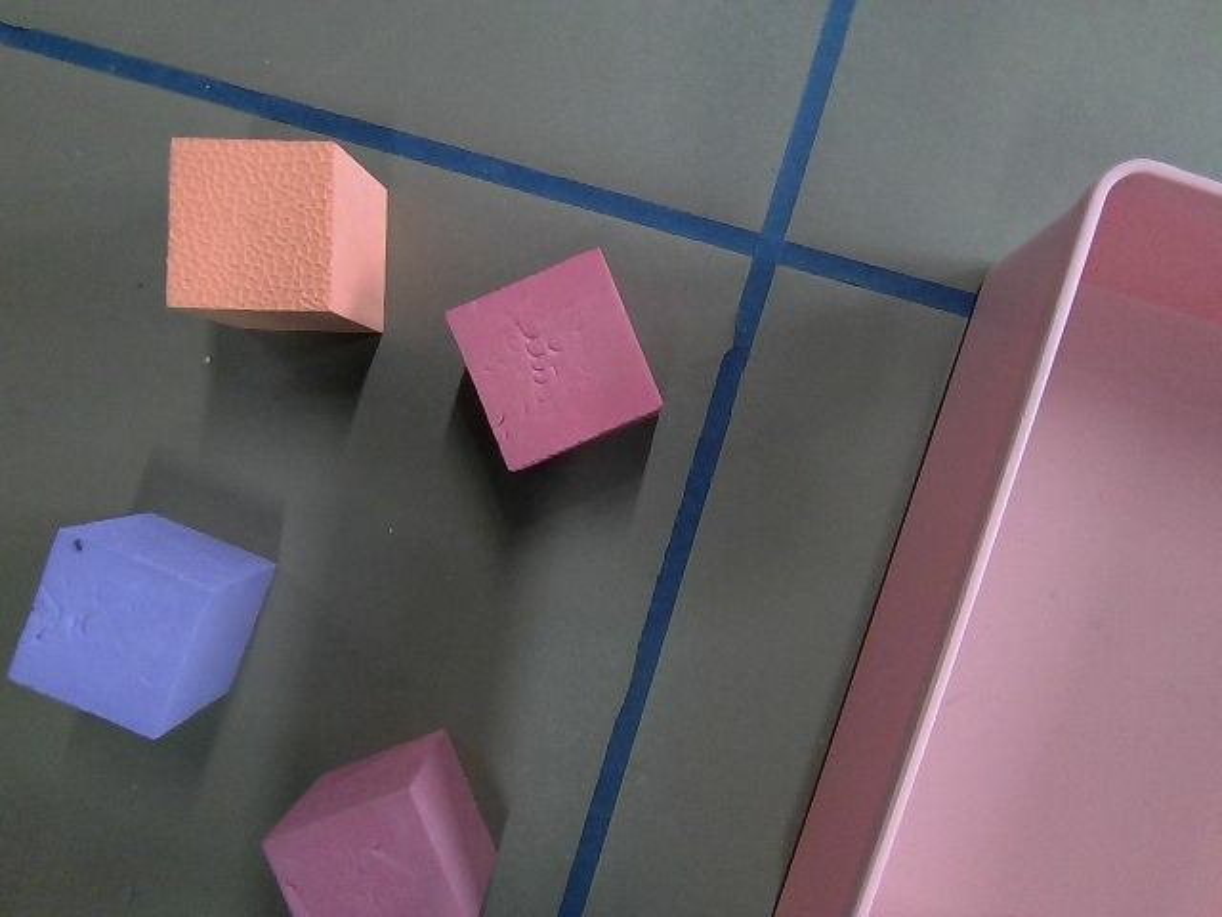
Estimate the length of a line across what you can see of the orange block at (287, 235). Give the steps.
Actual size: about 8.0 cm
Opposite edges: (168, 232), (384, 238)
Size in pixels = sqrt((384 - 168)^2 + (238 - 232)^2) = 216 px
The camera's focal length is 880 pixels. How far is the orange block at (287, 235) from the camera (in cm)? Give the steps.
Depth = focal length * actual size / size in pixels = 880 * 8.0 / 216 = 32.6 cm
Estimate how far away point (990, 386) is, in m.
0.309
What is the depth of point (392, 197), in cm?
37.1
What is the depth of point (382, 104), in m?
0.370
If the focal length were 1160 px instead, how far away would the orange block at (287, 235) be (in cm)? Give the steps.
Depth = focal length * actual size / size in pixels = 1160 * 8.0 / 216 = 43.0 cm
